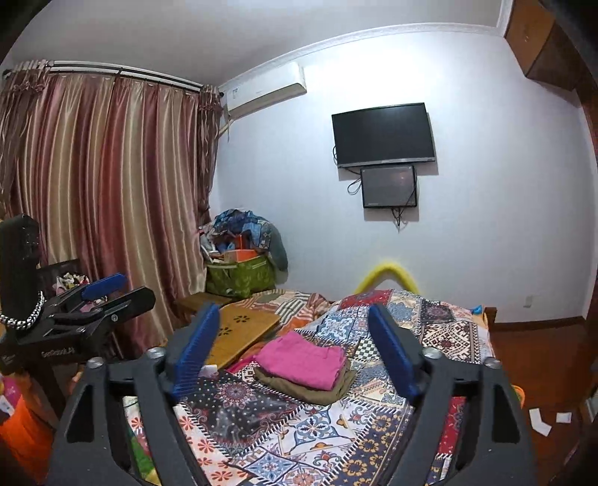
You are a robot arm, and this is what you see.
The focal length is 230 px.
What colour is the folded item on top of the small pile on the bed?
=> The folded item on top is pink.
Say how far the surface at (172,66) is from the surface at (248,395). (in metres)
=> 2.53
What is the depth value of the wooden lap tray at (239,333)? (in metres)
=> 0.95
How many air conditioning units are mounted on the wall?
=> There is one air conditioning unit on the wall.
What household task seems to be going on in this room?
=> Folding and stacking clothes.
